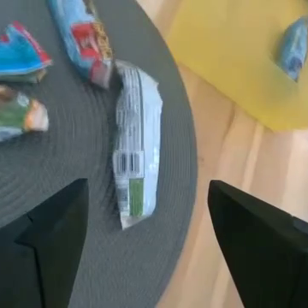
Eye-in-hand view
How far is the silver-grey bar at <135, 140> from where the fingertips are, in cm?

Estimated at 9.3 cm.

